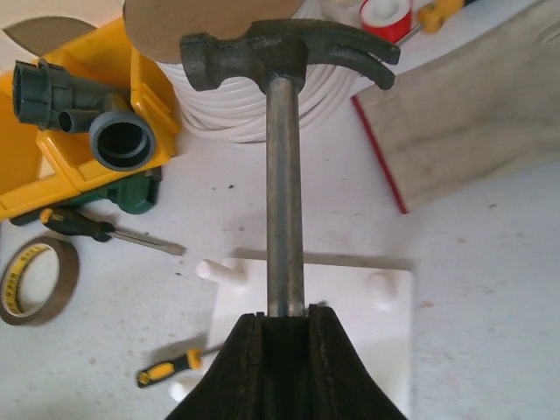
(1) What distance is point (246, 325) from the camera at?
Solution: 0.079 m.
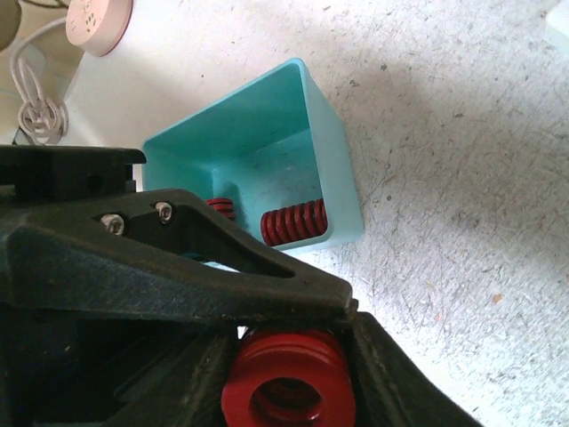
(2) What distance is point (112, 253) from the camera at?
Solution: 0.075 m.
